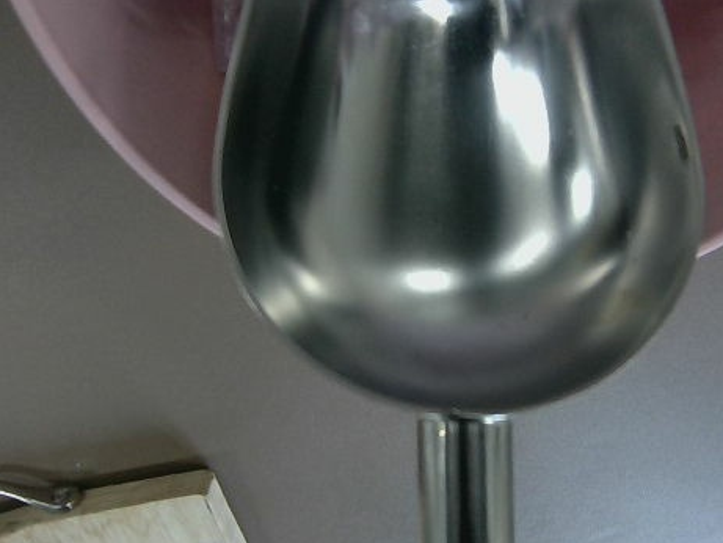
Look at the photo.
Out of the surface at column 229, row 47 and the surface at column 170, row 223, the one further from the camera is the surface at column 170, row 223.
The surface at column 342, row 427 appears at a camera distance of 0.324 metres.
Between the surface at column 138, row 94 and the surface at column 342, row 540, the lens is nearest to the surface at column 138, row 94.
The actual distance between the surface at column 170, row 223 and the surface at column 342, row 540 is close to 0.183 metres.
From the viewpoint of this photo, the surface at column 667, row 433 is 0.325 metres away.
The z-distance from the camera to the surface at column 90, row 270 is 0.285 metres.
